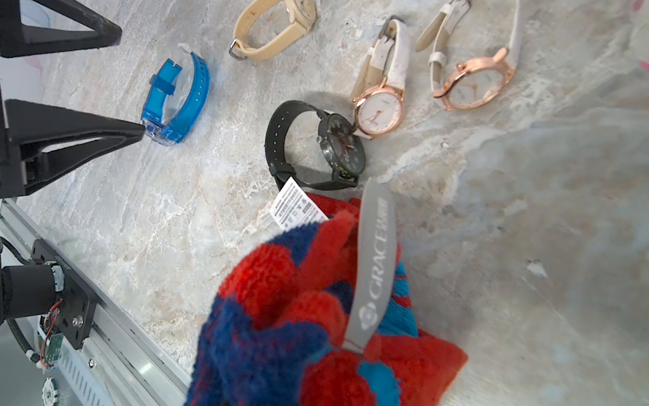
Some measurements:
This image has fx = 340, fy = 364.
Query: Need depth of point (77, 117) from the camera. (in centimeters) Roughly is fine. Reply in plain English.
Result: From the lens, point (77, 117) is about 17 centimeters away.
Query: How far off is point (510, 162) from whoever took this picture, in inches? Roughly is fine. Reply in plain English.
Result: The estimated depth of point (510, 162) from the camera is 8 inches.
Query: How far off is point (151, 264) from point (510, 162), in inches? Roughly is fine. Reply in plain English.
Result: Point (151, 264) lies at a distance from point (510, 162) of about 13 inches.
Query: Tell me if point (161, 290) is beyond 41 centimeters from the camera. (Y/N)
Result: N
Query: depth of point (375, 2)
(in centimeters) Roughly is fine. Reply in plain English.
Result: The z-distance from the camera to point (375, 2) is 24 centimeters.
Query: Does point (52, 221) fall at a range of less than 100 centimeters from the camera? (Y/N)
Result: Y
